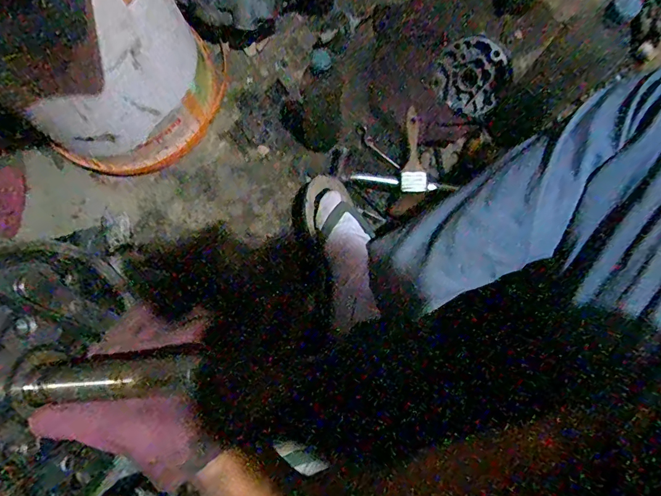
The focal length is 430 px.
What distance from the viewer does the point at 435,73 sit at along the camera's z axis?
731 millimetres

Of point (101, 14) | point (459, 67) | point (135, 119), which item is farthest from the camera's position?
point (459, 67)

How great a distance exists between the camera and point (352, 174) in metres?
0.742

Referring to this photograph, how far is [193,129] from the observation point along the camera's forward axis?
0.729 m

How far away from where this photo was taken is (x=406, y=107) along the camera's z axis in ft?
2.376

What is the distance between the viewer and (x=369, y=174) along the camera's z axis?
73.7 centimetres

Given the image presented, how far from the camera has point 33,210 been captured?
0.750 m

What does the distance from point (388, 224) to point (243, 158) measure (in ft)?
0.934

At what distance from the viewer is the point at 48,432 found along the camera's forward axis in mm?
197

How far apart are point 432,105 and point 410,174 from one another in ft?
0.416

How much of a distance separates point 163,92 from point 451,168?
49.2cm

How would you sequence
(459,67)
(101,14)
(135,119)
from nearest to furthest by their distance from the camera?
(101,14) < (135,119) < (459,67)

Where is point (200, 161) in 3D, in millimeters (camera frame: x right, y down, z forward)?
(-233, -155, 774)

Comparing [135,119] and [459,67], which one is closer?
[135,119]

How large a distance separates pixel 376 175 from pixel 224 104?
0.306 m

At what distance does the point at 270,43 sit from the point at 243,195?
0.269 m

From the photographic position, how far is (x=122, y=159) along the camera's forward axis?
0.691m

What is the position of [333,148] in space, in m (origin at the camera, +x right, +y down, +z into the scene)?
(0.005, -0.172, 0.740)

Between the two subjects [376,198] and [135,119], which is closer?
[135,119]

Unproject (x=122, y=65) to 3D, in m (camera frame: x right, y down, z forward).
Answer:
(-0.258, -0.227, 0.536)

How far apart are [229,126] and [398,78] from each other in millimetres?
309

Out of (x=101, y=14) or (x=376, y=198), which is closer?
(x=101, y=14)

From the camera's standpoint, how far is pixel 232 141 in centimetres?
77.3
